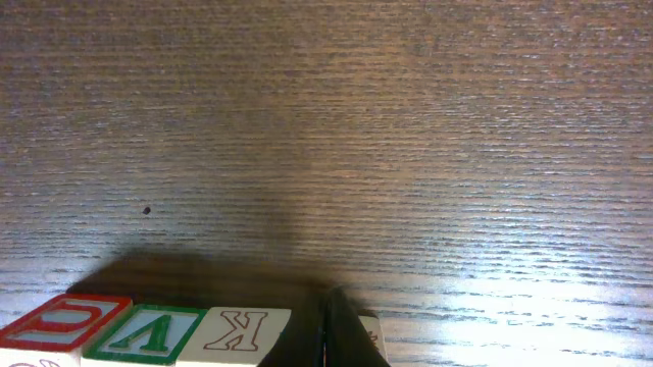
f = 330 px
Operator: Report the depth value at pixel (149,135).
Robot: about 11.4 cm
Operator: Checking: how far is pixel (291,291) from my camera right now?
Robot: about 12.2 cm
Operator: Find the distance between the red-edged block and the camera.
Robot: about 10.9 cm
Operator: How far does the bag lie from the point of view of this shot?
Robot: can't see any bag
